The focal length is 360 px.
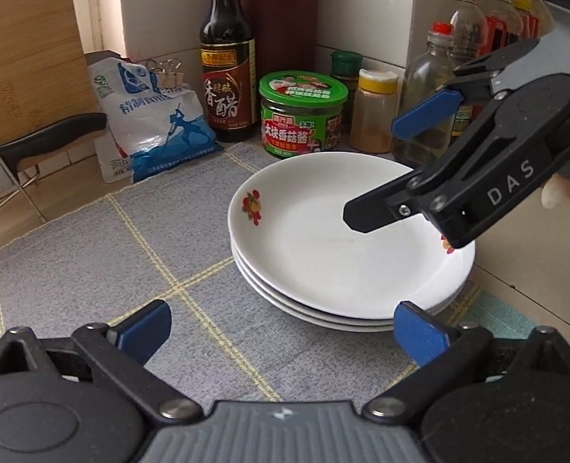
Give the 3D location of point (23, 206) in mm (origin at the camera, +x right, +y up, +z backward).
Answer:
(-303, 27, -331)

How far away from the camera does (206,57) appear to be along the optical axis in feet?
1.22

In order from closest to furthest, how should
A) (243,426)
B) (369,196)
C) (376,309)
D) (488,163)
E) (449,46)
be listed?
(243,426) < (488,163) < (369,196) < (376,309) < (449,46)

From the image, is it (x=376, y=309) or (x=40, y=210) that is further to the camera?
(x=40, y=210)

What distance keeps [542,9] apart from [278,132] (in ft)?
1.95

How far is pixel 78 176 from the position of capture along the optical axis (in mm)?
379

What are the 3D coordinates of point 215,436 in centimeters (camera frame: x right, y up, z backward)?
(-1.2, -3.4, -5.2)

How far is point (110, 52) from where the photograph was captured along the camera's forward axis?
33.4 centimetres

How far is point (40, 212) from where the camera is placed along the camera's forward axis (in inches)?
12.28

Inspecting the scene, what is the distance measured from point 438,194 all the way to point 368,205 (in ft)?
0.15

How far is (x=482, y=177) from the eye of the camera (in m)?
0.10

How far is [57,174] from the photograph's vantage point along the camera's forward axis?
385 millimetres

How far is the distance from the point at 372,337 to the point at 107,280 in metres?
0.20

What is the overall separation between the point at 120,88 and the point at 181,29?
0.452 ft

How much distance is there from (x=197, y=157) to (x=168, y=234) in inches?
4.98

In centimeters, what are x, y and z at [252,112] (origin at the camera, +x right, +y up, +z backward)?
(-4.1, 15.0, -43.0)

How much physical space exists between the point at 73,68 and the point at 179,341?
310 millimetres

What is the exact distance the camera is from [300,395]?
195 millimetres

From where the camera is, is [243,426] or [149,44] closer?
[243,426]

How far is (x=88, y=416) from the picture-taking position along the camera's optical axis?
0.171ft

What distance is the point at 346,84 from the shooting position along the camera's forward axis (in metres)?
0.42

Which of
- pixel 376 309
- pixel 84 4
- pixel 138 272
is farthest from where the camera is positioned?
pixel 84 4

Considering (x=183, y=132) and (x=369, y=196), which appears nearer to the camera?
(x=369, y=196)
